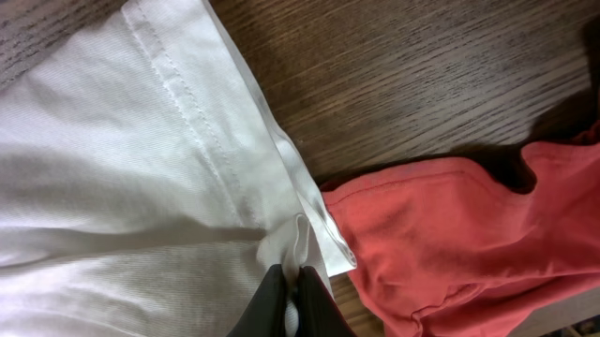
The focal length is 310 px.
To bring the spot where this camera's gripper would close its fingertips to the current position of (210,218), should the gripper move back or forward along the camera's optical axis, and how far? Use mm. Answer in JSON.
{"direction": "forward", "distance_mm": 49}

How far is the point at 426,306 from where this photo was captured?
0.218 meters

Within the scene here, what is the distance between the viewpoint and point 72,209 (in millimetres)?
132

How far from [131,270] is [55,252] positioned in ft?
0.118

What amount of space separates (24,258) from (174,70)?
12.1 centimetres

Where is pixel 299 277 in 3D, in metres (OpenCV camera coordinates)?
(0.001, 0.030, 0.082)

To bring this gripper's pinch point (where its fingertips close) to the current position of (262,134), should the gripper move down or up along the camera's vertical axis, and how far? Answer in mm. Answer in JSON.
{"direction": "up", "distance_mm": 49}

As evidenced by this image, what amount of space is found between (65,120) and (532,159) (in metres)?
0.216

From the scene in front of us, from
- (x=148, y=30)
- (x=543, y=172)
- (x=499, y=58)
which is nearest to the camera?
(x=148, y=30)

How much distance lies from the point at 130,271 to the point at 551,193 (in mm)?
227

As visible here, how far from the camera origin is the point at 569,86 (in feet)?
0.477

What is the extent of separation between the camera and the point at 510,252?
0.187 m

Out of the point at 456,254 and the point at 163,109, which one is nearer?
the point at 163,109

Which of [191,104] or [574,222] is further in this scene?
[574,222]

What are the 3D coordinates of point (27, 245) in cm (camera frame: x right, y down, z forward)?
(-12.6, 3.7, 14.1)

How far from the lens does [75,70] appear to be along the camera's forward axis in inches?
4.30

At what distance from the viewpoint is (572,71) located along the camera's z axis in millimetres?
141

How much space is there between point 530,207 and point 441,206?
0.051 m

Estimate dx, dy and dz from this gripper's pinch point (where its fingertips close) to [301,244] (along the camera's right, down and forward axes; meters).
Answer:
(0.002, -0.010, 0.003)

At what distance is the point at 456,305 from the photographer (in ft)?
0.719

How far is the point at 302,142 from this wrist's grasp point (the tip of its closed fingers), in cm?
6.6

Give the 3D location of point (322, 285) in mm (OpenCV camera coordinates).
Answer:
(7, 30, 77)

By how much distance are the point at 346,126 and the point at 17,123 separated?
0.436ft

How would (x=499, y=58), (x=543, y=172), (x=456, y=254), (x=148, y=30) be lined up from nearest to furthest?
(x=148, y=30) < (x=499, y=58) < (x=543, y=172) < (x=456, y=254)

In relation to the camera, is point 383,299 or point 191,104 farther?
point 383,299

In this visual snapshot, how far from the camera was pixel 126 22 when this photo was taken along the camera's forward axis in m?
0.104

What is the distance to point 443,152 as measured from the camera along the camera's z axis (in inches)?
6.13
